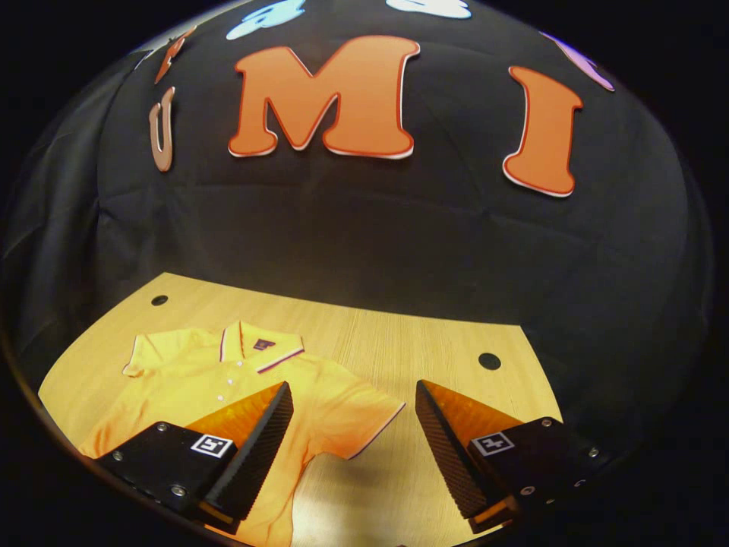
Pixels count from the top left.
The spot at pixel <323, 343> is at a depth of 0.43 metres.
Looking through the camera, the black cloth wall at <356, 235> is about 0.45 metres away.
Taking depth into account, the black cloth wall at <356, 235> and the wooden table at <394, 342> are 0.24 metres apart.
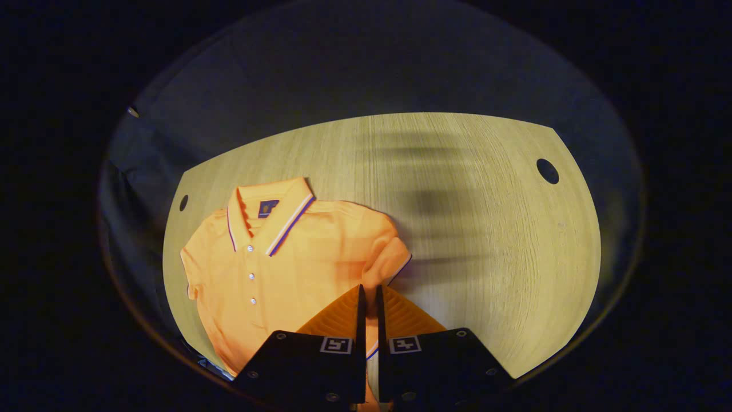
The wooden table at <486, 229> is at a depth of 0.18 metres.
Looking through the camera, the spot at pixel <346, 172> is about 0.24 metres away.
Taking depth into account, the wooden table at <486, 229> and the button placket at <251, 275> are 0.31 metres apart.
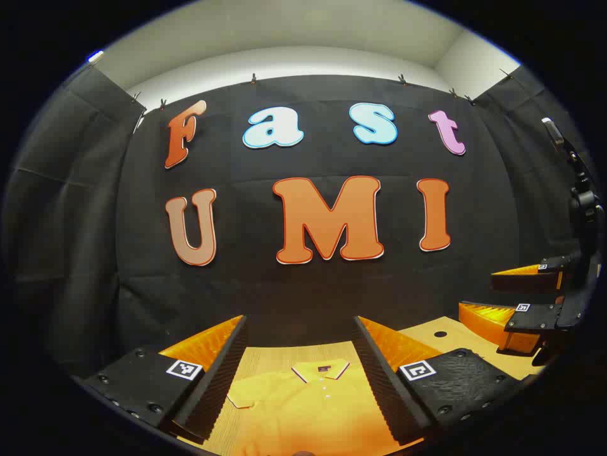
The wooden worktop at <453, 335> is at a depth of 0.54 metres.
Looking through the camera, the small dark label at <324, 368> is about 0.50 metres away.
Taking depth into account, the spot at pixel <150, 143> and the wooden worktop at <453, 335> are 1.68 metres apart.
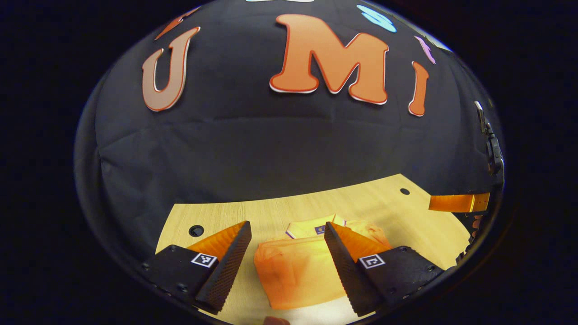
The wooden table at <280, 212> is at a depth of 0.46 metres.
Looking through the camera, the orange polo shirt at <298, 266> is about 0.26 metres away.
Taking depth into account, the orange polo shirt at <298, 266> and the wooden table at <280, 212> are 0.22 metres apart.
